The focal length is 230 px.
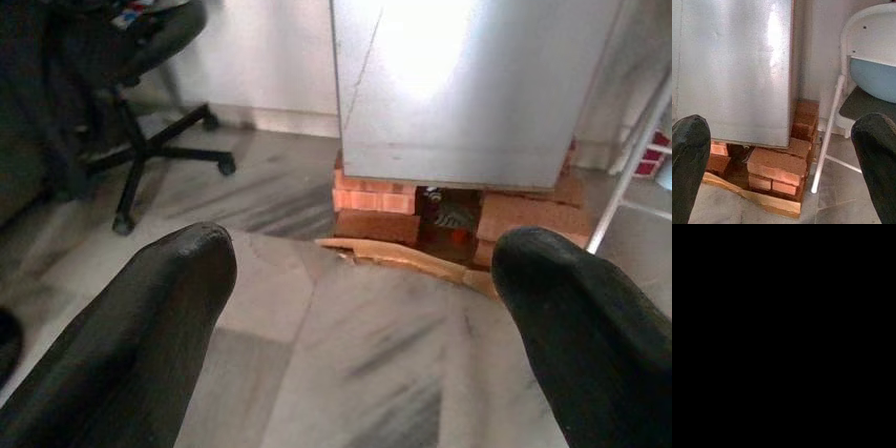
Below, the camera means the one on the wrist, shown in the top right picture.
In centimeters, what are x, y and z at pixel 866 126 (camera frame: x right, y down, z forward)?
(3.2, 0.6, 9.3)

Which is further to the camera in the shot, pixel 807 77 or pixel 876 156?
pixel 807 77

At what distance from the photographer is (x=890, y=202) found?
0.250ft

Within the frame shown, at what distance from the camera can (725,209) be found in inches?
34.91

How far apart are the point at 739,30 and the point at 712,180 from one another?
626 mm

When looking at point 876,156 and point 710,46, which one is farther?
point 710,46

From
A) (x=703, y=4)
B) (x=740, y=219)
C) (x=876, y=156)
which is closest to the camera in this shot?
(x=876, y=156)

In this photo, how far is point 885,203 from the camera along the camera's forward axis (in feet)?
0.259

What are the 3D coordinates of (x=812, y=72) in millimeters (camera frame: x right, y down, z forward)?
(129, -186, 1121)

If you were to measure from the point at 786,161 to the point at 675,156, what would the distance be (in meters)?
0.809

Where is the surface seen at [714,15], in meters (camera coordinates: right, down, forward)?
(-0.194, -0.267, 0.637)

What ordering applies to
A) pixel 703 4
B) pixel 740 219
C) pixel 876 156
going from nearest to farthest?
pixel 876 156, pixel 703 4, pixel 740 219

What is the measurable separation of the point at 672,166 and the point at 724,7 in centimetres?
64.1

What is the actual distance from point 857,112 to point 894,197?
0.737 m

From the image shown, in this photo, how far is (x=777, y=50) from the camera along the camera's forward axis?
65.6cm

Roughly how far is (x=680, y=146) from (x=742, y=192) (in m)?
0.907

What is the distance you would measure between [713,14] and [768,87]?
25.8 centimetres

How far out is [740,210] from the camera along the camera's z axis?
88.8 centimetres

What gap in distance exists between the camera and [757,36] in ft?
2.107

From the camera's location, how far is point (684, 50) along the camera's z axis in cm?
71.3

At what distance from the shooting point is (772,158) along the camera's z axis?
0.868 meters

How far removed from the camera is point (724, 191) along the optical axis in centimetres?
95.3
